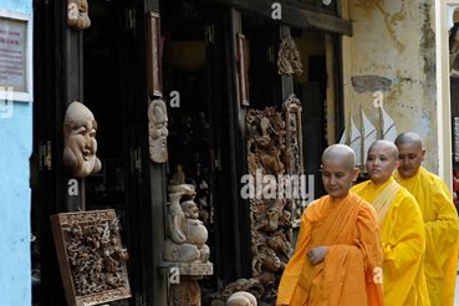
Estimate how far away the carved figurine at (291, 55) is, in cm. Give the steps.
Edges: (287, 35), (292, 76)
Physical span: about 41.2 cm
Span in pixels = sqrt((292 - 287)^2 + (76 - 35)^2) = 41 px
Focal length: about 1270 px
Depth = focal length * physical span / span in pixels = 1270 * 41.2 / 41 = 1276.2 cm
